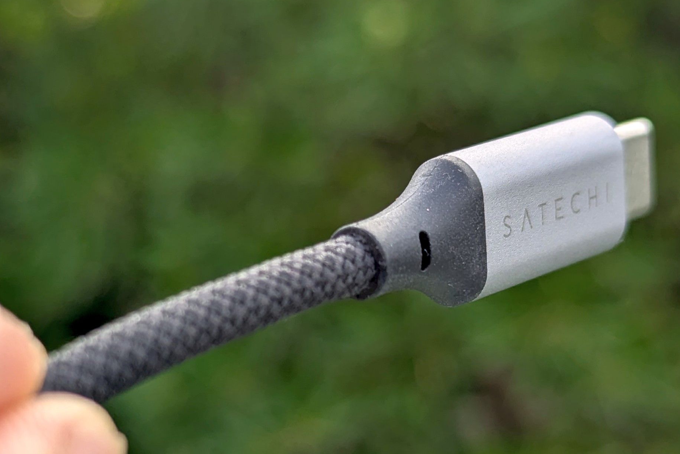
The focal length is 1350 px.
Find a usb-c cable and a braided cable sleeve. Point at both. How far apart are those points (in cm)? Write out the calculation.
Usb-c cable: pixel (405, 246), depth ≈ 11.1 cm
Braided cable sleeve: pixel (209, 318), depth ≈ 9.9 cm
Gap across the image ≈ 1.5 cm
Depth gap = 11.1 - 9.9 = 1.2 cm
Distance = √(gap across the image² + depth gap²) = √(1.5² + 1.2²) = 1.9 cm
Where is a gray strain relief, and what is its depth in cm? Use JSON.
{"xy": [432, 234], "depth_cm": 11.4}
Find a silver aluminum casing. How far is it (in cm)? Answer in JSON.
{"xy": [549, 196], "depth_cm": 11.9}
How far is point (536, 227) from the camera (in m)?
0.12
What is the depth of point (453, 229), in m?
0.11
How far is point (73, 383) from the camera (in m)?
0.09
